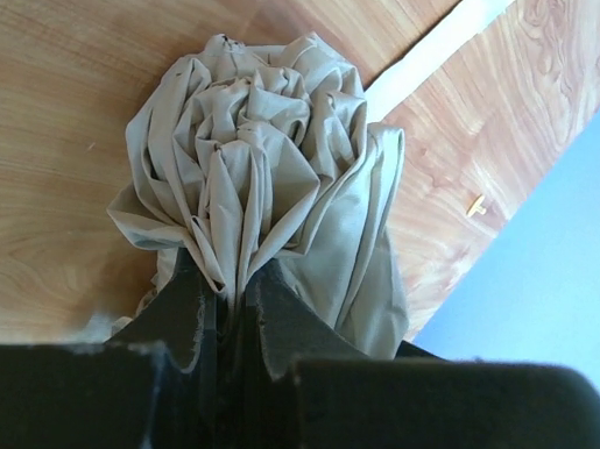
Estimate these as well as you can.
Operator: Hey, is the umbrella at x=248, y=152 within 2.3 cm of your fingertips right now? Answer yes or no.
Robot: no
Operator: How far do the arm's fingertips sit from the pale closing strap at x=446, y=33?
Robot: 15.1 cm
